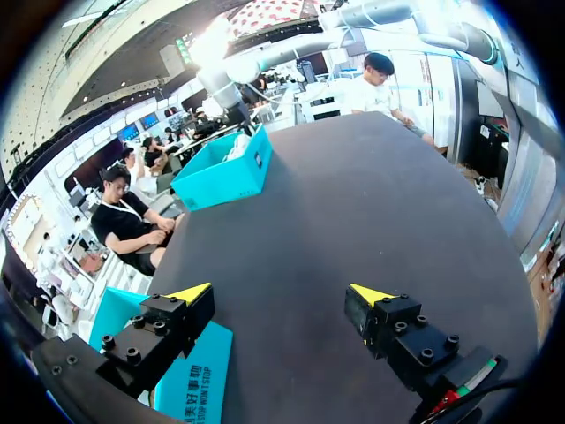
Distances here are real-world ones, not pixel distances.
Prompt: Please determine how far apart the spot at x=224, y=256 and the spot at x=153, y=208 are.
Response: It comes to 189cm.

Prompt: Can you see whether the spot at x=313, y=336 or the spot at x=154, y=171 is farther from the camera?
Response: That would be the spot at x=154, y=171.

Prompt: Is the spot at x=313, y=59 or is the spot at x=267, y=180 the farther one from the camera?
Response: I think the spot at x=313, y=59.

Prompt: If I'm looking through this camera, how far away is the spot at x=197, y=217?
Response: It's roughly 61cm from the lens.

Prompt: Say whether the spot at x=224, y=256 is located less than 100cm from the camera that shot this.
Response: Yep

